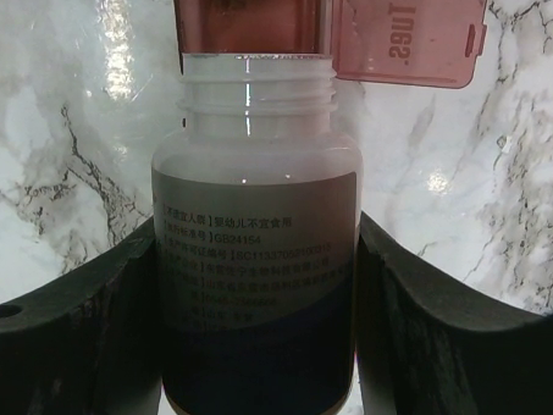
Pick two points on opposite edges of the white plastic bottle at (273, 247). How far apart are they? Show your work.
True span ≈ 4.5 cm
Opposite edges: (159, 247), (355, 247)
Apparent span = 355 - 159 = 196 px
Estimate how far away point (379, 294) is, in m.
0.10
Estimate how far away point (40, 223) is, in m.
0.18
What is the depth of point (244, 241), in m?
0.10
